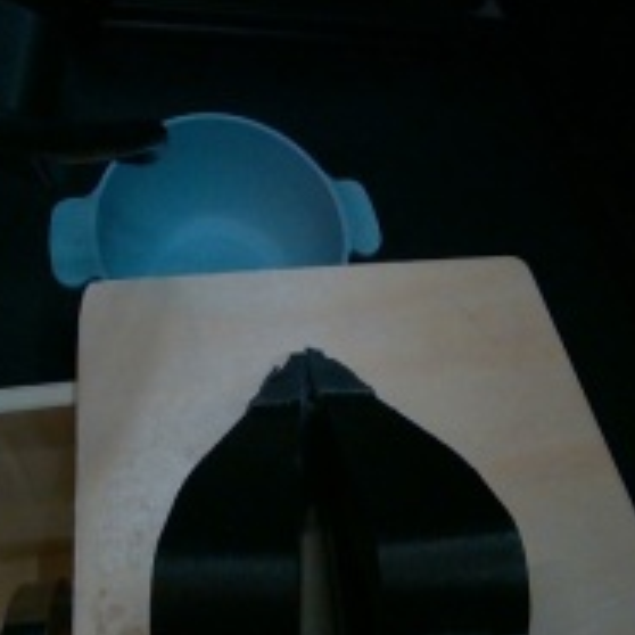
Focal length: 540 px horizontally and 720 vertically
checking depth order, the point at (x=363, y=466) or the point at (x=203, y=561) nearer the camera?
It looks like the point at (x=203, y=561) is nearer.
Is it the point at (x=418, y=592) or the point at (x=332, y=394) that's closer to the camera?
The point at (x=418, y=592), by the look of it.
Let me know the depth of the point at (x=264, y=616).
7.0 cm.
How far into the scene is the point at (x=295, y=343), counting from the camera?
I'd say 16.5 cm.
How far into the scene is the point at (x=367, y=476), counting from the camera?
Roughly 8.9 cm from the viewpoint.
